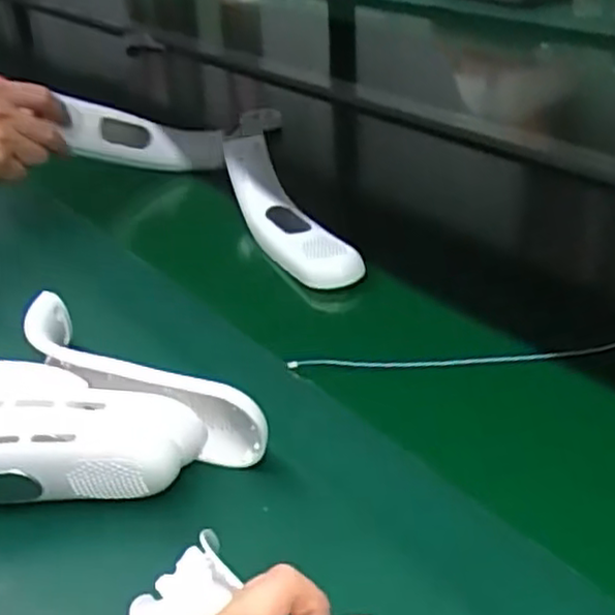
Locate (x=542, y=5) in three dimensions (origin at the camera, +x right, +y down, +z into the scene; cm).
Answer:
(41.1, -52.9, 129.9)

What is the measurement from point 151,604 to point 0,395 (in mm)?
142

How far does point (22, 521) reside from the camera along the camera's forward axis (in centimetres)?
37.2

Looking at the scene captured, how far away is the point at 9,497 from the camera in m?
0.37

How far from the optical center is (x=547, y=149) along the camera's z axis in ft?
2.46

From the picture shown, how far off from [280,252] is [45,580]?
0.34m

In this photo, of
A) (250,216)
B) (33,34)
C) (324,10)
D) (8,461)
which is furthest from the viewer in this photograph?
(33,34)

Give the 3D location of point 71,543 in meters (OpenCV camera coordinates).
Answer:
(-0.116, 0.116, 0.363)

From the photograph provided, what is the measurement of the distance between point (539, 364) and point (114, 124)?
0.49 m

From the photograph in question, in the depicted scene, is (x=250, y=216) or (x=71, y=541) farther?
(x=250, y=216)

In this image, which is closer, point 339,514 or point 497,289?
point 339,514

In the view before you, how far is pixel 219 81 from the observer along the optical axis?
147.7cm

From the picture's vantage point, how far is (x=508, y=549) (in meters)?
0.36

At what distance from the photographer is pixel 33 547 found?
1.176 ft

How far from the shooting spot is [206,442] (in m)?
0.41

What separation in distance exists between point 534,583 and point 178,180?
1.849 ft

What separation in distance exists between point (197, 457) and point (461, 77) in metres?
1.82

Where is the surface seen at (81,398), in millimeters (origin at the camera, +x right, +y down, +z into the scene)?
(-119, 48, 387)

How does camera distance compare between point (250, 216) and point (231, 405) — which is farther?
point (250, 216)

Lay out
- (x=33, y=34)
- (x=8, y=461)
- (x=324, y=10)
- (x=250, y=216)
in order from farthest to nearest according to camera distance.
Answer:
(x=33, y=34) > (x=324, y=10) > (x=250, y=216) > (x=8, y=461)

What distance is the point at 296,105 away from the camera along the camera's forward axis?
113.4 centimetres

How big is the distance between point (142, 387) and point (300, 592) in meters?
0.17

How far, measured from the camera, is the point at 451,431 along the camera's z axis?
436mm
